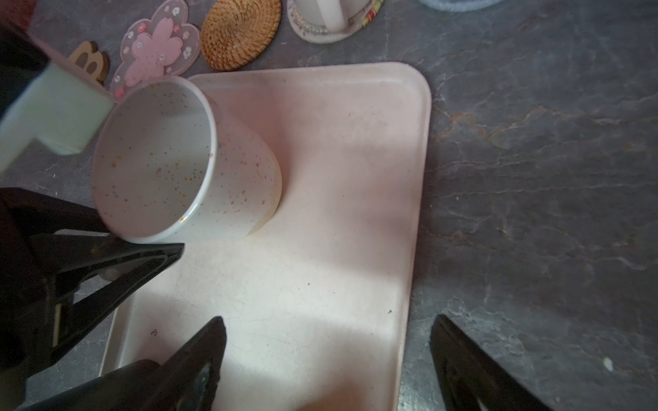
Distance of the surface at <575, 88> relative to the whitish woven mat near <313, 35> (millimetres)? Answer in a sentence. The estimated distance from the surface at <575, 88> to the whitish woven mat near <313, 35> is 206 mm.
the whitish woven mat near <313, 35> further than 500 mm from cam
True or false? false
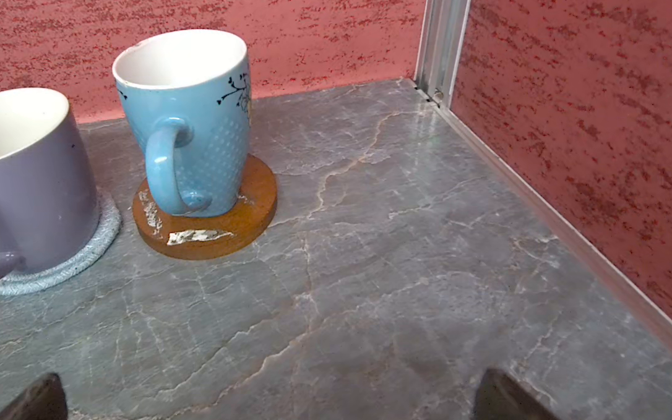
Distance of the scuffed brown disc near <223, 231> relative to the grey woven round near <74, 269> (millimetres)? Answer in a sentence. The estimated distance from the scuffed brown disc near <223, 231> to the grey woven round near <74, 269> is 100 mm.
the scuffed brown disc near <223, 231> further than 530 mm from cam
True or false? false
